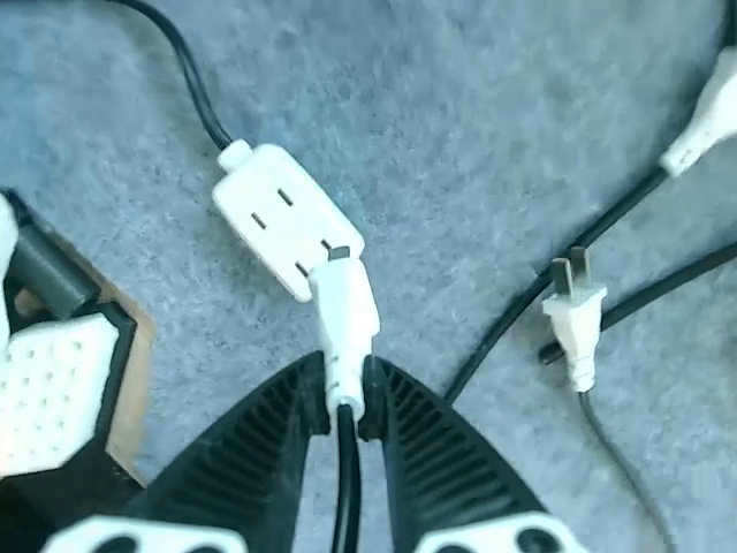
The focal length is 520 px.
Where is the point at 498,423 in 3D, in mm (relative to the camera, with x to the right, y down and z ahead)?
(46, 57, 203)

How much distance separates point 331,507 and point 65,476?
105mm

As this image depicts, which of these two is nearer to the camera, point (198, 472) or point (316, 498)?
point (198, 472)

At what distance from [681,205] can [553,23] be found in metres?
0.078

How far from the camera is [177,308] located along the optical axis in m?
0.197

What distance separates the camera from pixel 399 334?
198mm

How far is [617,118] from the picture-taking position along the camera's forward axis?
18.2cm

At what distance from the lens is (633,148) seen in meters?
0.184

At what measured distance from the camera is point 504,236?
0.190 meters

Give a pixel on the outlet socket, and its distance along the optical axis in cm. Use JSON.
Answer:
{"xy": [289, 222], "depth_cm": 17.3}

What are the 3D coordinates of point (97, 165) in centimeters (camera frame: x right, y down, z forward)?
(-10.3, -4.1, 19.0)

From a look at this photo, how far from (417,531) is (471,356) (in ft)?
0.402

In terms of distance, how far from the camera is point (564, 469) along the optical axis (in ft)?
0.676

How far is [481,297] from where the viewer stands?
7.64 inches

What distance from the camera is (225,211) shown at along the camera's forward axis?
0.174 meters

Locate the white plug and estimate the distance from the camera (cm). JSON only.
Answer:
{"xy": [343, 309], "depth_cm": 12.9}

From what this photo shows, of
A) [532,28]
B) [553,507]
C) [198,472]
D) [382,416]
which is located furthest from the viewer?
[553,507]

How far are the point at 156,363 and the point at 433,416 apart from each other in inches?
5.44

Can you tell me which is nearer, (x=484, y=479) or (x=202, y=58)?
(x=484, y=479)
